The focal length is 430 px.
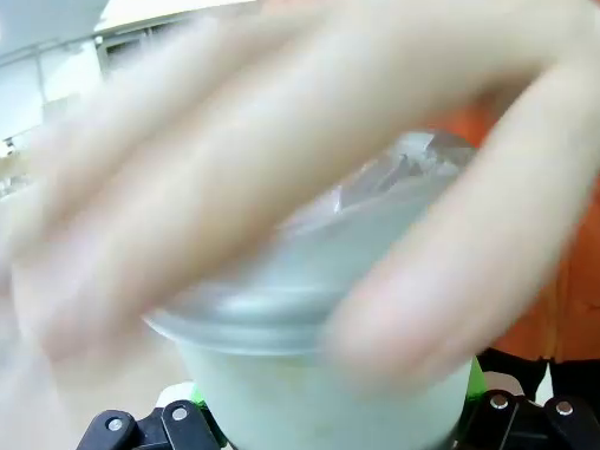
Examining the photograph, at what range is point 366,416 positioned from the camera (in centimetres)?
7.8

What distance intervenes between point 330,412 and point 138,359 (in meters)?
0.35

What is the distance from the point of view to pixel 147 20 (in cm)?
563.8

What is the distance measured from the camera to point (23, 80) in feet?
16.42

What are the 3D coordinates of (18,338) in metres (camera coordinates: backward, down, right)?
(-0.480, 0.150, -0.383)

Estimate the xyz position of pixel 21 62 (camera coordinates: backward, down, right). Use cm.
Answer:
(-493.7, -234.3, -399.7)

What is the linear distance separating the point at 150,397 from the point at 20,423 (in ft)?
0.48

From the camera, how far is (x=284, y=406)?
3.08 inches

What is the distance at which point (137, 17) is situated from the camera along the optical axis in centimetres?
553.8

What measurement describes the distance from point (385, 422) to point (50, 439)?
33.5cm

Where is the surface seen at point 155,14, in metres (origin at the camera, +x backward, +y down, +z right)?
(-5.664, -3.146, -2.181)

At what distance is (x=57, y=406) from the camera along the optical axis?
0.33 m

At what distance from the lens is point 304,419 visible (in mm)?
79

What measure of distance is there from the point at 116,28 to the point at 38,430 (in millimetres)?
6617

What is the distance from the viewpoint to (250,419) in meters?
0.08

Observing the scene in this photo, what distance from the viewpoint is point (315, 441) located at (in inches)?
3.21

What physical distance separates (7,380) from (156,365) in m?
0.21
